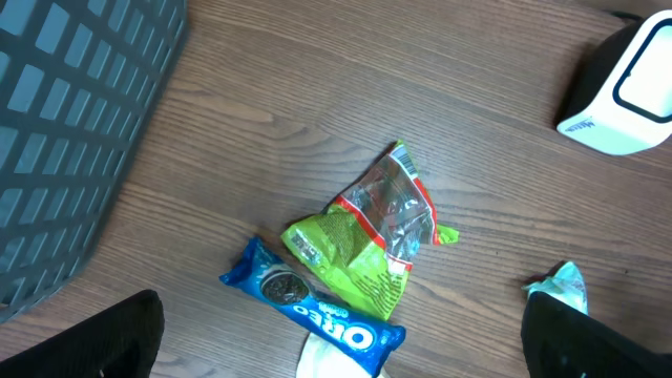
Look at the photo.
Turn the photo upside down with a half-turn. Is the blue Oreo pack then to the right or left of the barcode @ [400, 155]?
Right
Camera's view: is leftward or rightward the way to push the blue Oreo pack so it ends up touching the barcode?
Rightward
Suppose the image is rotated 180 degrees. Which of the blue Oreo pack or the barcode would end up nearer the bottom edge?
The barcode
